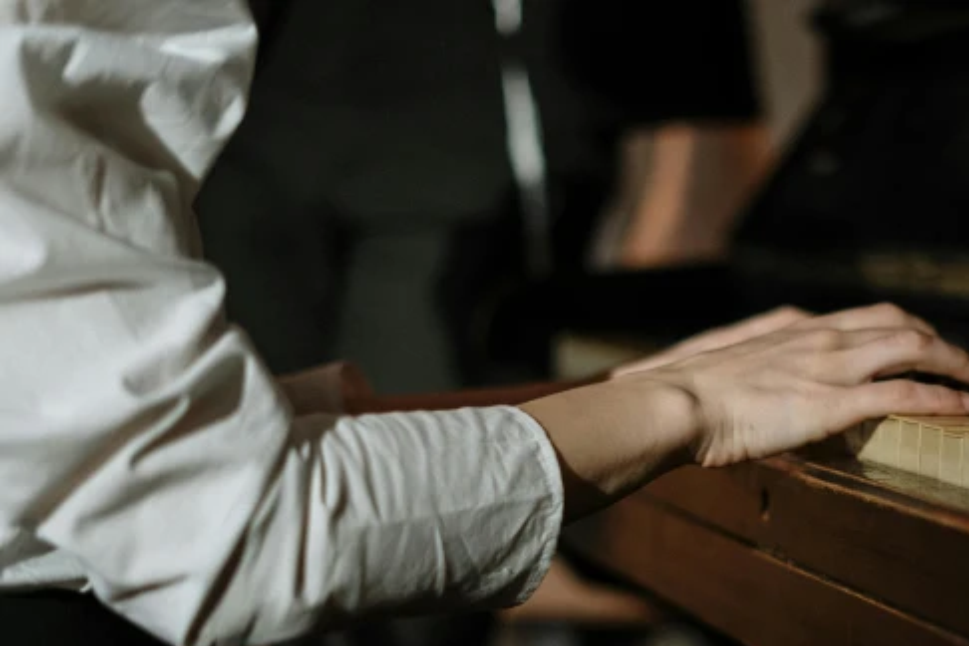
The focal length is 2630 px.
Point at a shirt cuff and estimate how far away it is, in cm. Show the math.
Pixel: (547, 503)
Edges: (529, 599), (541, 425)
Span in pixels = sqrt((541 - 529)**2 + (599 - 425)**2) = 174 px
Actual span ~ 10.5 cm
Depth = focal length * actual span / span in pixels = 2630 * 10.5 / 174 = 158.7 cm
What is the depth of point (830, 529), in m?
1.747
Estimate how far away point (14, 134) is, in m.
1.431
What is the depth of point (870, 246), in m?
2.285
